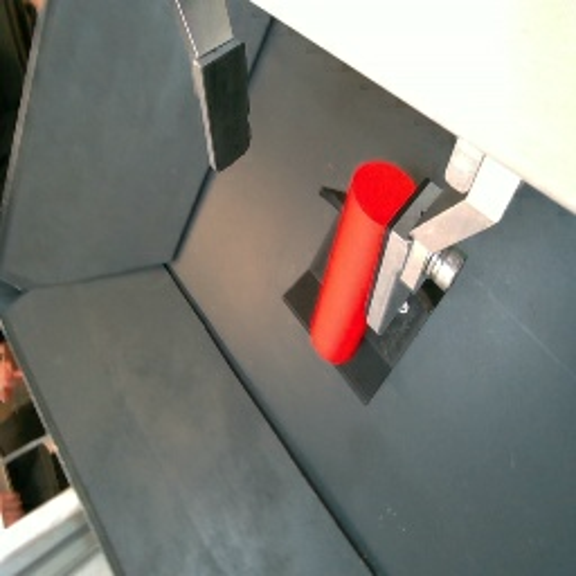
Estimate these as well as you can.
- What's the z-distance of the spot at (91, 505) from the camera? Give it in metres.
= 0.408
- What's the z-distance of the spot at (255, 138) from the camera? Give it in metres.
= 0.422
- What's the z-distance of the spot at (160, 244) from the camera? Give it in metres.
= 0.492
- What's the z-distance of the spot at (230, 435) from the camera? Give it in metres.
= 0.430
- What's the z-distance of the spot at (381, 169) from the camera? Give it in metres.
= 0.251
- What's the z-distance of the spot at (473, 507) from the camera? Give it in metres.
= 0.333
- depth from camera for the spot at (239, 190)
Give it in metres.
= 0.441
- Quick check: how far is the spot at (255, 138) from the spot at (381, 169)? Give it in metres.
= 0.213
